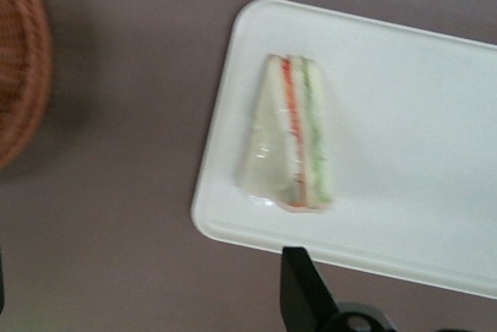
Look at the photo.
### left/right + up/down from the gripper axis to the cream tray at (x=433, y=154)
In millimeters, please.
Go 272 mm to the right and 56 mm down.

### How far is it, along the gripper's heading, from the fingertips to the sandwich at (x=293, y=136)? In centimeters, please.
26.0 cm forward.

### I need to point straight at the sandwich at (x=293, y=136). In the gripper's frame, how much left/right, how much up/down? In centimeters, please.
The alignment correction needed for the sandwich at (x=293, y=136) in the end effector's frame is 11.4 cm to the right and 2.4 cm down.

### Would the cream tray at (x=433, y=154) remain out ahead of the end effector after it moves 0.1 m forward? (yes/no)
Yes.

